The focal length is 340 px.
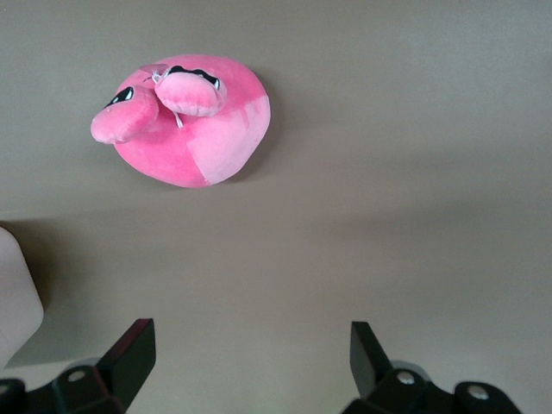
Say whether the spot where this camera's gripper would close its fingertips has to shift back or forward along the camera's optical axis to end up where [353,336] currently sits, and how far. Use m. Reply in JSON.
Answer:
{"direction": "back", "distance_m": 0.024}

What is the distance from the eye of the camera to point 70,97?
454 mm

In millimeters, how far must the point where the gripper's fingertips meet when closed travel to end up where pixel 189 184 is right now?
247

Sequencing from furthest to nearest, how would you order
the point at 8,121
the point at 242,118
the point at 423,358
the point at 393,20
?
1. the point at 423,358
2. the point at 8,121
3. the point at 393,20
4. the point at 242,118

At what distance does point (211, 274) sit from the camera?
1.742 feet

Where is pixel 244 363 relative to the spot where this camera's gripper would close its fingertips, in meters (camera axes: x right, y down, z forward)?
(-0.048, 0.211, 0.416)

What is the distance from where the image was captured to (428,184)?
0.49 m

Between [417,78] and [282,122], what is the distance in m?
0.19

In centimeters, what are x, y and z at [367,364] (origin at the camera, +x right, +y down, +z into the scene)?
(3.2, 5.5, 11.7)

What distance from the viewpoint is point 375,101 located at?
455 millimetres

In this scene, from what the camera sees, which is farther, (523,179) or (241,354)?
(241,354)

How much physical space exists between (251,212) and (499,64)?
39.5 cm

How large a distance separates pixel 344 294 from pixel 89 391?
0.48m

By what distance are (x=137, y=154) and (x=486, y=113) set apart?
17.92 inches

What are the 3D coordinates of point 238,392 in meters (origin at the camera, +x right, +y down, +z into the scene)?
(-0.072, 0.333, 0.598)

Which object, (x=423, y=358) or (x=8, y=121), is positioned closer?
(x=8, y=121)

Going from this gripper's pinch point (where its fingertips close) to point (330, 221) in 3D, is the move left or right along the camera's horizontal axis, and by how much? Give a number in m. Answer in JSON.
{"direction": "right", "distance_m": 0.090}

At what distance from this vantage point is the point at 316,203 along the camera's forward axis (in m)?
0.50

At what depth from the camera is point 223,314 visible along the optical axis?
552 mm

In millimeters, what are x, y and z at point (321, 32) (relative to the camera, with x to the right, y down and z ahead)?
(56, -229, 431)

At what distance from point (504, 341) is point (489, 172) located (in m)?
0.30

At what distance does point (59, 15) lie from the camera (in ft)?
1.40

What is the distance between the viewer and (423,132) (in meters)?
0.47

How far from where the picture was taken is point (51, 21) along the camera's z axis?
1.407ft

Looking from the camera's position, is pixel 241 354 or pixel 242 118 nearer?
pixel 242 118

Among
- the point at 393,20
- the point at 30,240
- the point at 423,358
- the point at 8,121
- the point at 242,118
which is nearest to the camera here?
the point at 242,118

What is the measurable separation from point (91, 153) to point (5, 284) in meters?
0.21
